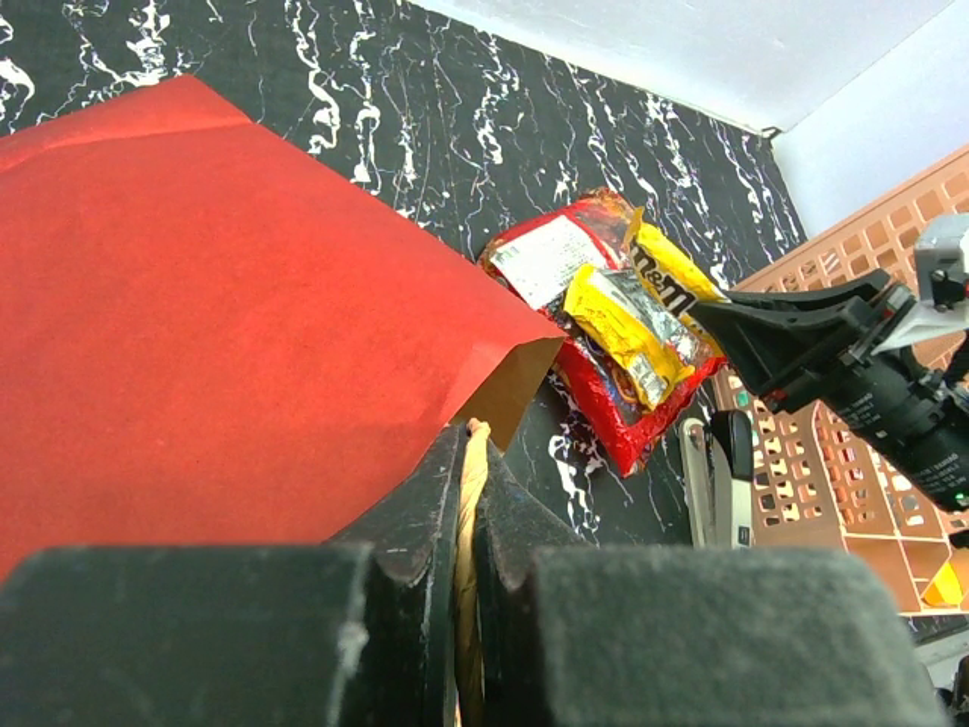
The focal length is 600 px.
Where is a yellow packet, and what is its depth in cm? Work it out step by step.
Position in the image: (607, 302)
Edges: (577, 271), (679, 381)
Apparent span = √((679 - 577)² + (381 - 271)²) = 150 px
Actual span ≈ 12.4 cm
Depth = focal length × actual span / apparent span = 600 × 12.4 / 150 = 49.6 cm
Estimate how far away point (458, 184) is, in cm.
55.1
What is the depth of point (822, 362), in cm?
37.3
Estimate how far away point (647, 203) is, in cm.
68.8
